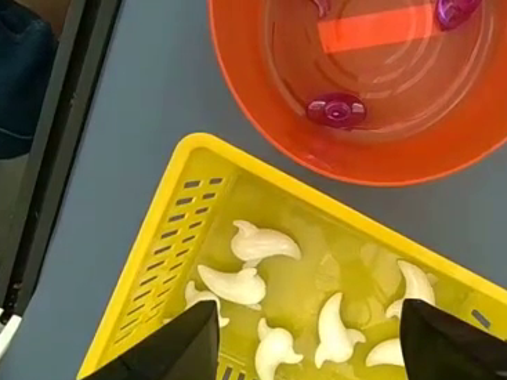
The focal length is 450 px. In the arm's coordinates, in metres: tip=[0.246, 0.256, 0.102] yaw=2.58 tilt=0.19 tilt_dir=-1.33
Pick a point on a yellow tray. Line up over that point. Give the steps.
Yellow tray: at (183, 194)
Where the gripper would land: (324, 240)
Offset right in the image ≈ -0.049 m
Offset up in the image ≈ 0.025 m
Image right, in the arm's axes = (cos(yaw), sin(yaw)) = (cos(2.58), sin(2.58)) = (-0.846, 0.533)
Image up, in the arm's axes = (-sin(yaw), cos(yaw)) = (-0.533, -0.846)
Move = offset right × image right + offset up × image up = -0.049 × (-0.846, 0.533) + 0.025 × (-0.533, -0.846) = (0.028, -0.047) m
Target = tip + move = (0.246, 0.256) + (0.028, -0.047) = (0.274, 0.209) m
Distance to move = √(0.028² + (-0.047)²) = 0.055 m
Already lined up (within 0.02 m)? 0.055 ≥ 0.02, so no
